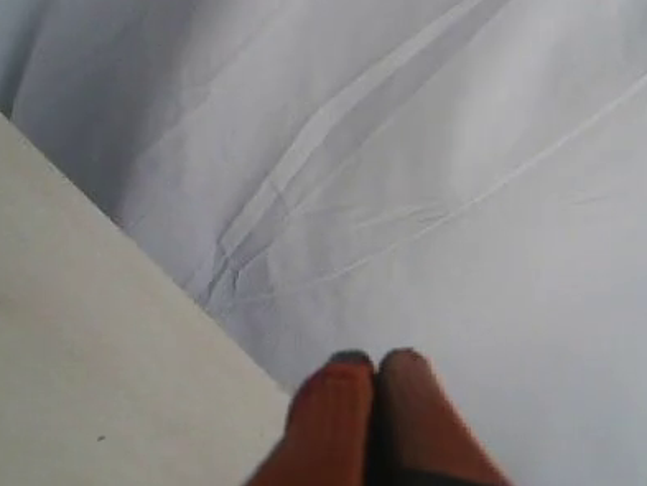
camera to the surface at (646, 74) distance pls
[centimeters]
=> 75.6 cm
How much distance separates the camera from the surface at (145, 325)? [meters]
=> 0.618 m
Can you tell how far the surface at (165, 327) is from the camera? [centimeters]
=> 64.2 cm
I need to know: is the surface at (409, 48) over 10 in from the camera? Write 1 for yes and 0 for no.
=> 1
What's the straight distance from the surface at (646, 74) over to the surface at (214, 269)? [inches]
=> 18.4 in
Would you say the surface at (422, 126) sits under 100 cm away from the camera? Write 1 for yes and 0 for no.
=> 1
